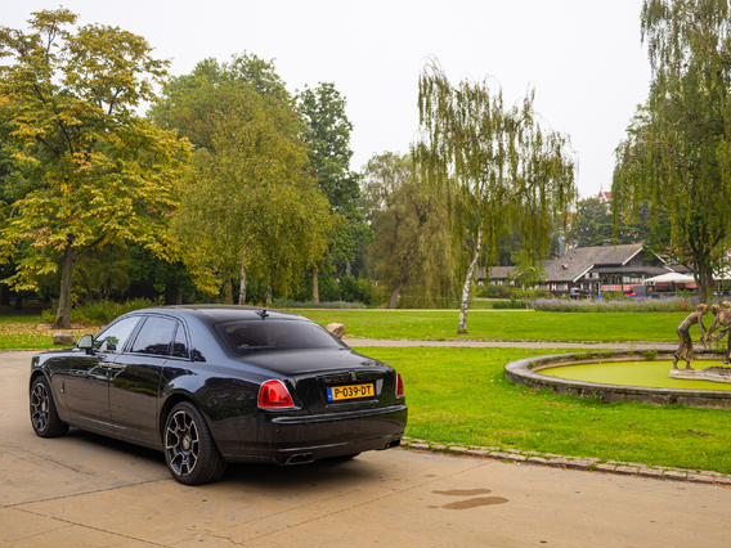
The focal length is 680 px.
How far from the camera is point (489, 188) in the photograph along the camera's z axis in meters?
25.3

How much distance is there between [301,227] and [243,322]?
2500 cm

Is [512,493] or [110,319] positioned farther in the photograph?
[110,319]

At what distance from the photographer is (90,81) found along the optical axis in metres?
31.4

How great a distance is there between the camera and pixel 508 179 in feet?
82.5

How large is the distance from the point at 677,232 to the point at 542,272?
47.1m

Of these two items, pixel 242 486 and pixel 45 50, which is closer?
pixel 242 486

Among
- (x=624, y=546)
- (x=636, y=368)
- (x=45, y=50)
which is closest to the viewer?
(x=624, y=546)

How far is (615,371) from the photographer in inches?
515

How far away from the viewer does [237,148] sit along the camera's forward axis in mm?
31790

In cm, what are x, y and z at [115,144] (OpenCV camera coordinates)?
(-1193, -617, 3256)

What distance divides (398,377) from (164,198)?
28292 millimetres

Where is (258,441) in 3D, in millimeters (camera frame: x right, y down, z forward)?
(-869, 1358, 5501)

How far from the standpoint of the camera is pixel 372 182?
56.0 meters

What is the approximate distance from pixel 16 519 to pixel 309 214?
27291mm

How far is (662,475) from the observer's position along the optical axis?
20.0ft

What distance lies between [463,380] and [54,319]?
2799 centimetres

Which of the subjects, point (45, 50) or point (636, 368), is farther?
point (45, 50)

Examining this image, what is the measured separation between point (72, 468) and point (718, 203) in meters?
22.9

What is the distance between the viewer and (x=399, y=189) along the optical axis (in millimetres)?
52506

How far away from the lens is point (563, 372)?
13042mm

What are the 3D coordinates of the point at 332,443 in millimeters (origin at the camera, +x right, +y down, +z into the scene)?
(-273, 1411, 5659)

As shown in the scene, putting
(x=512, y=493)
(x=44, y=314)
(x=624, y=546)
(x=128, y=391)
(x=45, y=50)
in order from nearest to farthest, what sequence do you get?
(x=624, y=546) < (x=512, y=493) < (x=128, y=391) < (x=45, y=50) < (x=44, y=314)
